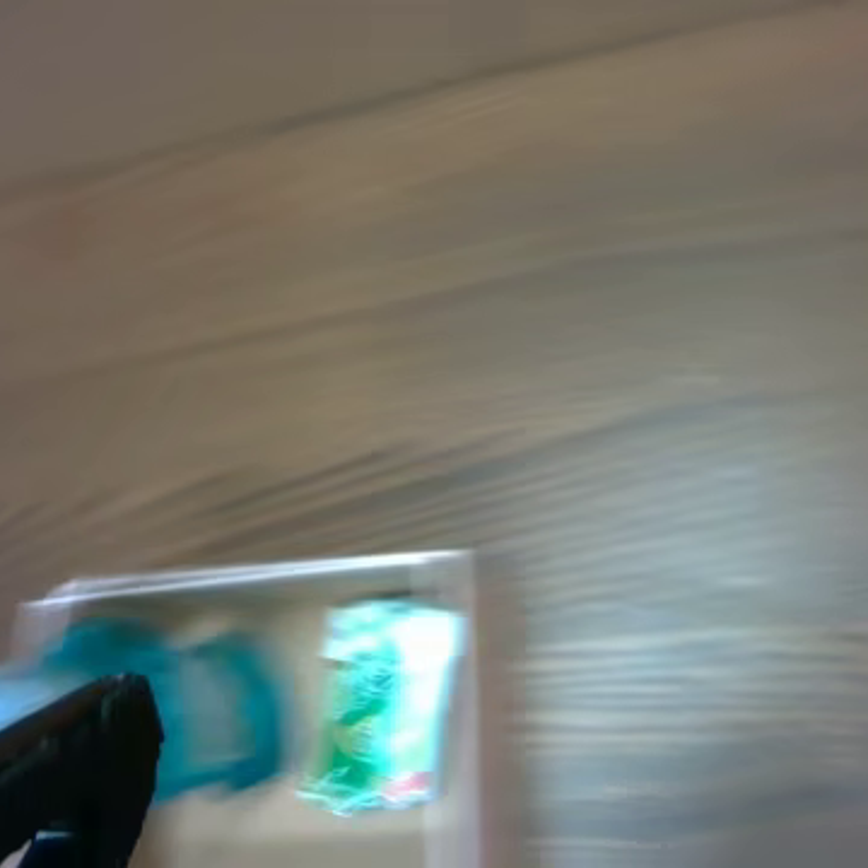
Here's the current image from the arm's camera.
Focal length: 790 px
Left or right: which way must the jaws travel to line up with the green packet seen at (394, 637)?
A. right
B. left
B

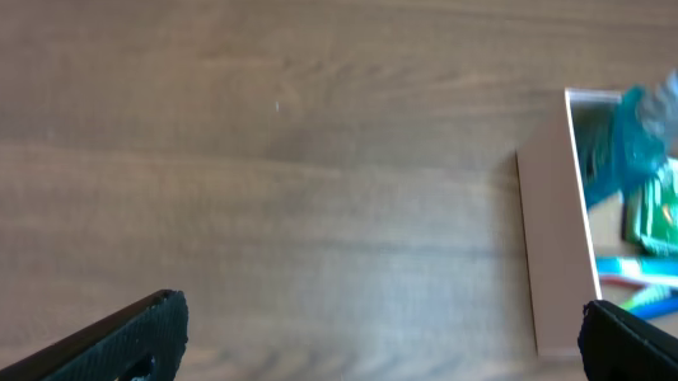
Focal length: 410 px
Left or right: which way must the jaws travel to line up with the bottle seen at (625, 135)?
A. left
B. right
B

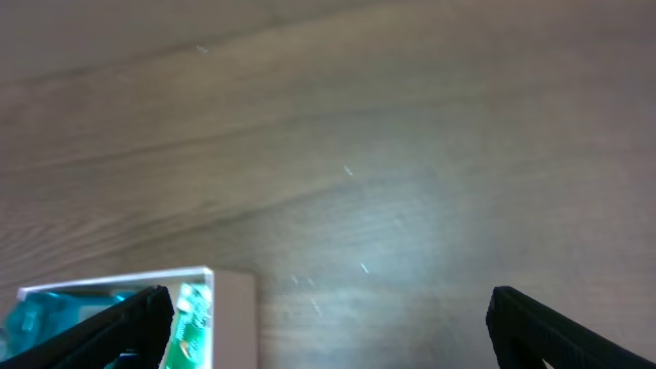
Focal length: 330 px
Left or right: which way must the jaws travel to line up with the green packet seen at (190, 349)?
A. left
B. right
A

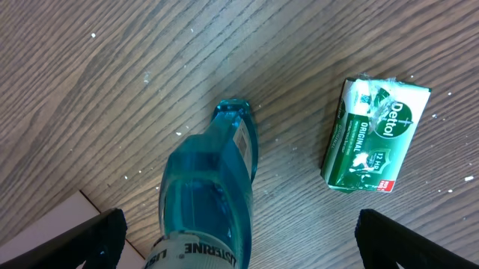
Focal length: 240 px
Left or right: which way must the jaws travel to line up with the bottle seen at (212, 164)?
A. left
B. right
A

